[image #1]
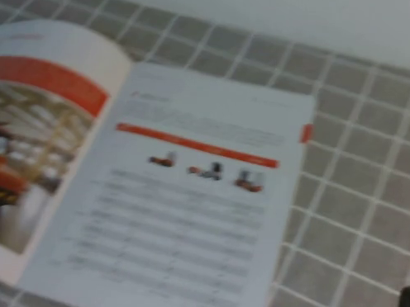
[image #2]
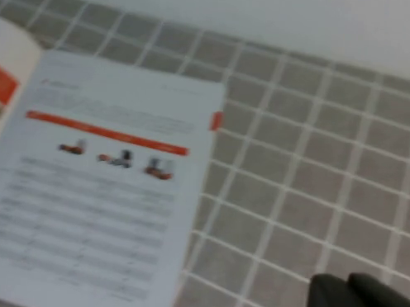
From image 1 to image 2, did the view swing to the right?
Yes.
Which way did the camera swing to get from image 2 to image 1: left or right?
Left.
